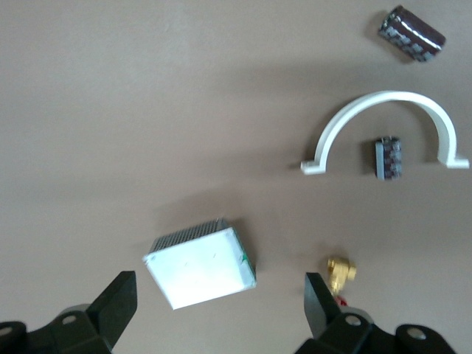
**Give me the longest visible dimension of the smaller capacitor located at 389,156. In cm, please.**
5.3 cm.

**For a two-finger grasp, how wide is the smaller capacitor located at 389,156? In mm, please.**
Somewhere near 30 mm.

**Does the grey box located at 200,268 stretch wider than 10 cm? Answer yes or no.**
Yes.

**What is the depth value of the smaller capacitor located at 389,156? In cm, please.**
34.5 cm from the camera.

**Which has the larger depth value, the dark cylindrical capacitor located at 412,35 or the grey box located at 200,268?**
The grey box is the more distant one.

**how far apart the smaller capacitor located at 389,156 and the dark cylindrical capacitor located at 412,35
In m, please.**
Around 0.132 m, point to point.

